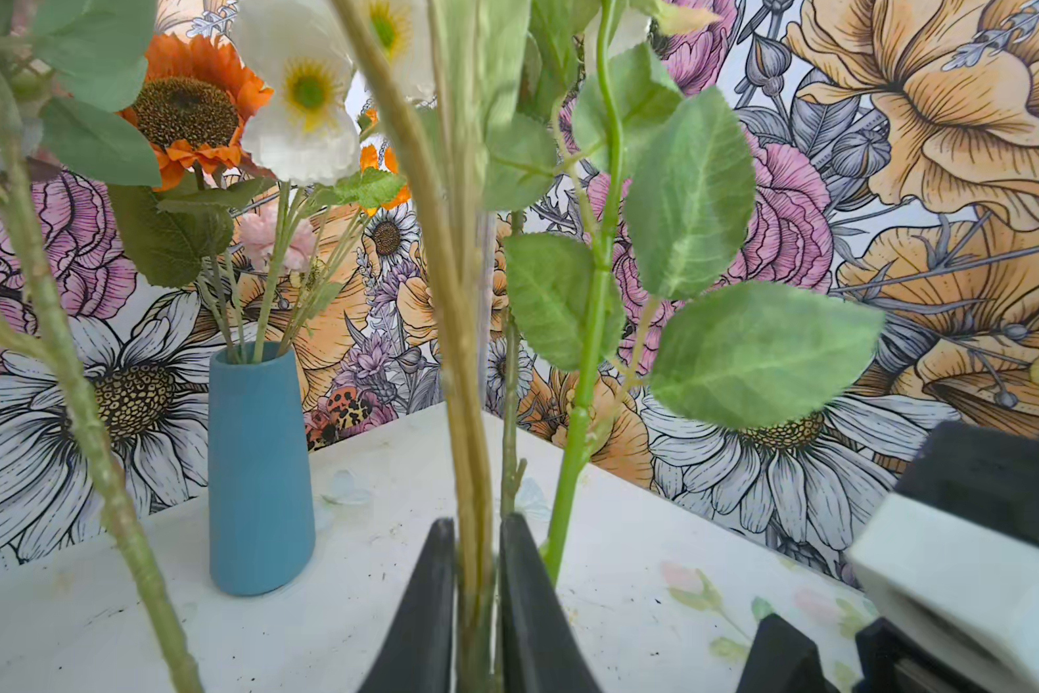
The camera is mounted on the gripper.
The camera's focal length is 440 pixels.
A list sorted from nearest to farthest from the camera puts the blue vase before the orange sunflower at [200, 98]. Is that order correct or wrong?
Wrong.
With fake shallow focus locked on the nearest part of the scene, which of the blue vase or the orange sunflower would look crisper?
The orange sunflower.
Swinging the camera left or right: which one points it more away from the blue vase?
Right.
Right or left: which direction should I push the blue vase to widen its gap from the photo's centre line?
Left.
